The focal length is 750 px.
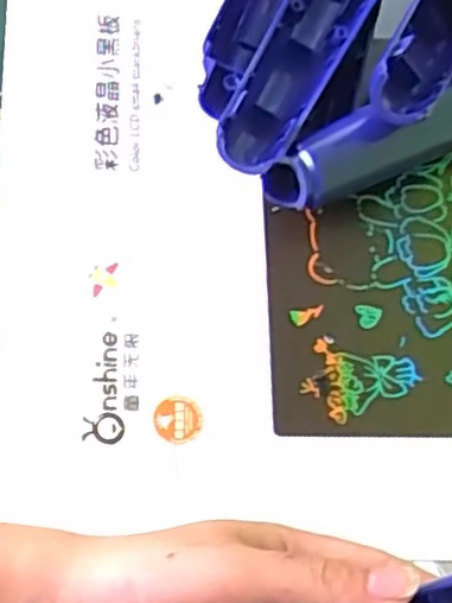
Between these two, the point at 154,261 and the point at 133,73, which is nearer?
the point at 154,261

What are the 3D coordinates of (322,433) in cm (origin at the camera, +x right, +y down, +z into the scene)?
(4.2, 6.0, 34.1)

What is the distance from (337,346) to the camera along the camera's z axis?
361 mm

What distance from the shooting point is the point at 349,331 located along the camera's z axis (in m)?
0.367

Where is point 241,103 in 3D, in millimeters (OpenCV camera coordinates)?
(4, -87, 368)

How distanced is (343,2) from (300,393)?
0.205 metres

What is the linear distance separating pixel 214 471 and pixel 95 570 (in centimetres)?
9.0

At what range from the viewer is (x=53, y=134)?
15.22 inches

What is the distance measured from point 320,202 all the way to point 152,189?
0.081m

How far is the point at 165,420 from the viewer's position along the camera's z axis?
331 mm

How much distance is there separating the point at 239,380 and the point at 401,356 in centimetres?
7.7

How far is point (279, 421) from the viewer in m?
0.338

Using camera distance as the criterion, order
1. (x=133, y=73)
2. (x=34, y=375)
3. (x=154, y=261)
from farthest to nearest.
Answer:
(x=133, y=73) → (x=154, y=261) → (x=34, y=375)

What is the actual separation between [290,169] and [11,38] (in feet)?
0.541

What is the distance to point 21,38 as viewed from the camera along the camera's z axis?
1.349 ft

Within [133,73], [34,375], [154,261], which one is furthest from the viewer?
[133,73]

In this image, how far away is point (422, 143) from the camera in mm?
398

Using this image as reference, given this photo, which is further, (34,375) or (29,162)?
(29,162)

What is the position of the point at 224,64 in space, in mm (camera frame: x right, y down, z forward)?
(-4, -113, 402)

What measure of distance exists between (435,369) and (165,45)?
0.707 ft

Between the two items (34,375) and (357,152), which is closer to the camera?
(34,375)

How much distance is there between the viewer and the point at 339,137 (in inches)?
14.90

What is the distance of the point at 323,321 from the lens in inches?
14.44
